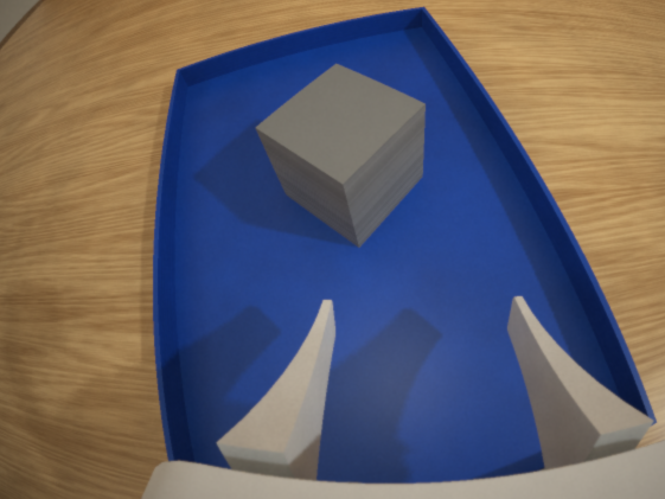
How much more forward travel do the fingers need to be level with the block?
A. 0.25 m
B. 0.07 m
C. 0.13 m
D. 0.03 m
D. 0.03 m
How much more forward travel do the fingers need to be level with the tray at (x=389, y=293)?
A. 0.05 m
B. 0.02 m
C. 0.03 m
D. 0.01 m
C. 0.03 m
How much more forward travel do the fingers need to be level with pixel (x=109, y=176)?
A. 0.05 m
B. 0.10 m
C. 0.21 m
D. 0.45 m
B. 0.10 m
How much more forward travel do the fingers need to be level with pixel (x=223, y=18)?
A. 0.17 m
B. 0.24 m
C. 0.12 m
B. 0.24 m
How much more forward travel do the fingers need to be level with pixel (x=420, y=242)?
A. 0.05 m
B. 0.11 m
A. 0.05 m
To center the block on the gripper's axis, what sideways and vertical motion is required?
A. left: 0.03 m / up: 0.05 m
B. right: 0.03 m / down: 0.05 m
C. left: 0.03 m / down: 0.05 m
D. right: 0.03 m / up: 0.05 m
A. left: 0.03 m / up: 0.05 m
how far should the hand go to the side and up or down to be in front of pixel (x=109, y=176)
A. right: 0.20 m / down: 0.02 m
B. right: 0.20 m / up: 0.02 m
C. left: 0.20 m / up: 0.02 m
D. left: 0.20 m / down: 0.02 m
C. left: 0.20 m / up: 0.02 m
You're trying to reach the tray. Move left or right?
A. right
B. left
B. left
